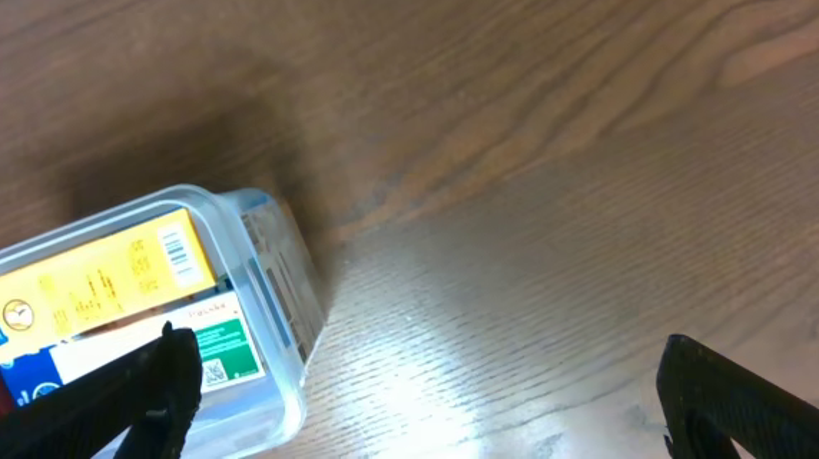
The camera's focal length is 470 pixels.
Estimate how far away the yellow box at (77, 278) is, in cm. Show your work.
Physical size ≈ 3.9 cm
Opposite edges: (67, 250), (95, 327)
Size in the image = sqrt((95 - 67)^2 + (327 - 250)^2) = 82 px
Distance from the camera = focal length * physical size / size in the image = 470 * 3.9 / 82 = 22.4 cm
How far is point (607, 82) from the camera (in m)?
0.290
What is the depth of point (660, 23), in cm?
28.5
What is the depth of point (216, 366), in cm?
26.2
